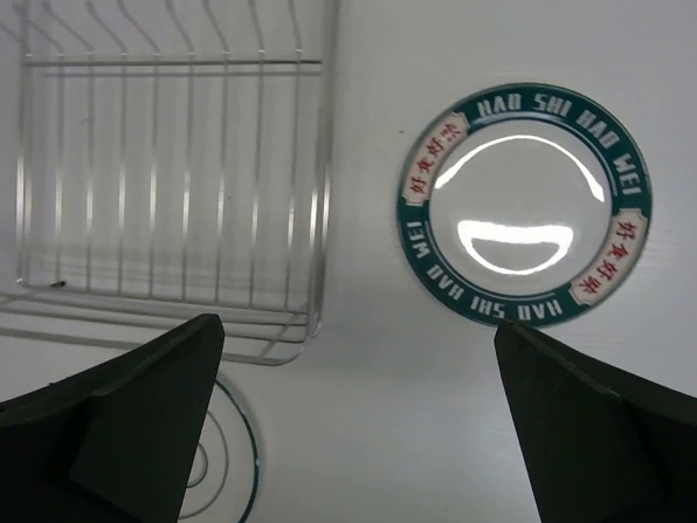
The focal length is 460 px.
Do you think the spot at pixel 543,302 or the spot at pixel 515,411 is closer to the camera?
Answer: The spot at pixel 515,411.
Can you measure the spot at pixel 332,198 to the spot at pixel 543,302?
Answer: About 183 mm.
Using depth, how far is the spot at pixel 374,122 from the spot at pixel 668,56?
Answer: About 217 mm.
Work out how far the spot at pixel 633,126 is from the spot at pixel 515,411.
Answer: About 291 mm.
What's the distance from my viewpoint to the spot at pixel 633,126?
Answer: About 327 mm.
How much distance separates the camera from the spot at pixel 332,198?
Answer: About 375 mm.
